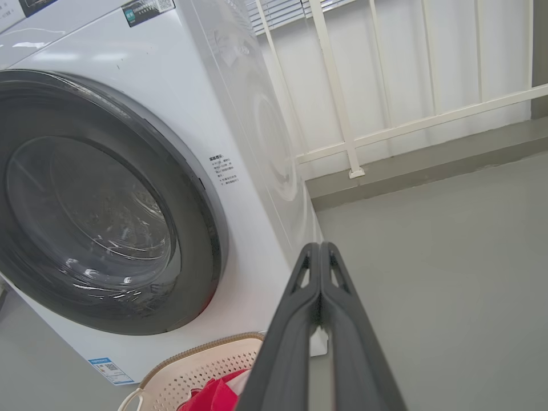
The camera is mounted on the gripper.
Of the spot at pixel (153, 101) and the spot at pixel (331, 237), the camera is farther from the spot at pixel (331, 237).
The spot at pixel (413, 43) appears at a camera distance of 1165 mm.
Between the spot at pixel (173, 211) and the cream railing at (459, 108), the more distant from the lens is the cream railing at (459, 108).
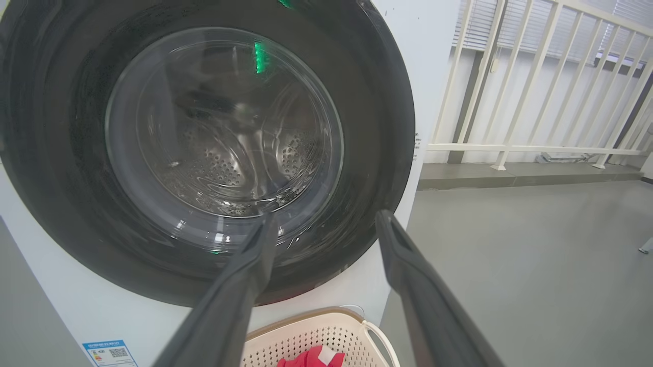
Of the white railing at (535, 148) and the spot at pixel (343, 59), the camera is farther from the white railing at (535, 148).
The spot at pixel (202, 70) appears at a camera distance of 296 mm.
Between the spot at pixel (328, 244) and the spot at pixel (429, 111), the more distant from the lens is the spot at pixel (328, 244).
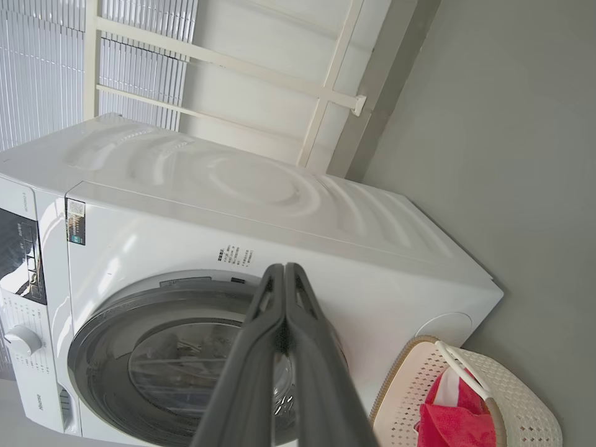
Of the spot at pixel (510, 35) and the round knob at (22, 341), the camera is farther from the spot at pixel (510, 35).
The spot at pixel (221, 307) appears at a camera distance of 432 mm.
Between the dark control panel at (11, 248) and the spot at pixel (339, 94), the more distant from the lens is the spot at pixel (339, 94).
